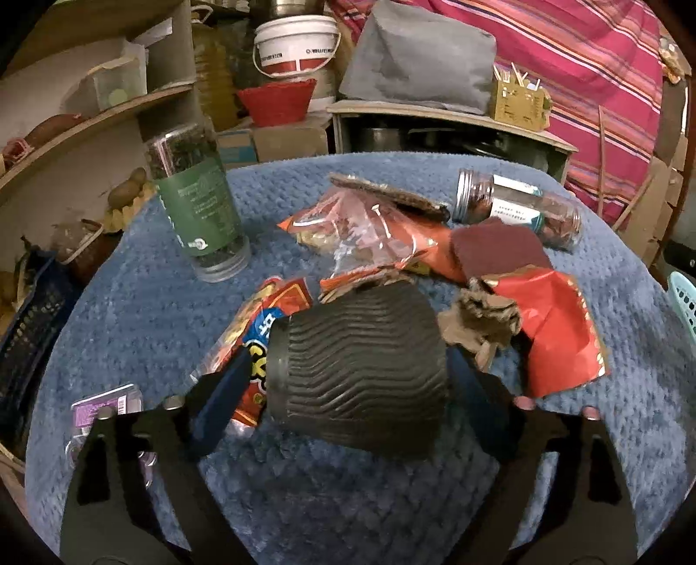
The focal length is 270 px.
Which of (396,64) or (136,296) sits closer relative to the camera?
(136,296)

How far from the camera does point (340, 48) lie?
0.712 meters

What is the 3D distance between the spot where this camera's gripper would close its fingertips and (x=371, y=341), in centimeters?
3.1

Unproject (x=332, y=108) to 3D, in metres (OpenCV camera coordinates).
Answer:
(-0.043, -0.464, 0.633)

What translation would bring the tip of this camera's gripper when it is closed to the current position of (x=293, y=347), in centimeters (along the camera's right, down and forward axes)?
(-2.2, -0.6, -2.6)

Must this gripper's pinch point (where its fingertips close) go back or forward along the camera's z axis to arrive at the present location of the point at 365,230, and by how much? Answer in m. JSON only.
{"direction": "forward", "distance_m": 0.031}

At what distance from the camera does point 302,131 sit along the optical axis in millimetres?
582

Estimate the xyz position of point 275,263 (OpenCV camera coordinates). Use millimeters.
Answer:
(-62, -12, 225)

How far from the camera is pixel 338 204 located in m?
0.180

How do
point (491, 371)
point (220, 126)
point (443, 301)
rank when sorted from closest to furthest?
point (491, 371) → point (443, 301) → point (220, 126)

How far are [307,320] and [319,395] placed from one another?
33 mm

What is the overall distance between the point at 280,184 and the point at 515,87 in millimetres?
725

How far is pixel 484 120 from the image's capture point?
56.6cm

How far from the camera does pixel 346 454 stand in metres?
0.114

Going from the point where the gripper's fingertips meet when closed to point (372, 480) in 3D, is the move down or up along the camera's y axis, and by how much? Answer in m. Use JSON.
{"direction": "down", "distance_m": 0.064}

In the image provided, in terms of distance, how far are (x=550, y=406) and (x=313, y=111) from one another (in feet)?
3.004

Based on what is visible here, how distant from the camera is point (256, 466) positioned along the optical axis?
10.7 centimetres

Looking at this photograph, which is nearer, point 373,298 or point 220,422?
point 220,422

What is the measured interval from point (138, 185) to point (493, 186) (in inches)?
32.28

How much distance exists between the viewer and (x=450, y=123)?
72.1cm

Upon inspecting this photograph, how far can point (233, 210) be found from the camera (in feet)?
0.645

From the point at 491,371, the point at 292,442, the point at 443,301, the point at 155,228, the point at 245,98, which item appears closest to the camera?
the point at 292,442

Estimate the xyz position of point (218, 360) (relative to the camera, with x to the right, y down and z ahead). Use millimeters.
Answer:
(-70, 45, 128)

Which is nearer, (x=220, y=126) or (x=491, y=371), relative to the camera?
(x=491, y=371)

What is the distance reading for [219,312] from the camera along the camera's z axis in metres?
0.185

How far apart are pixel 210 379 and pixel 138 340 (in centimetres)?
14.5

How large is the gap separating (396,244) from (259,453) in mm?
140
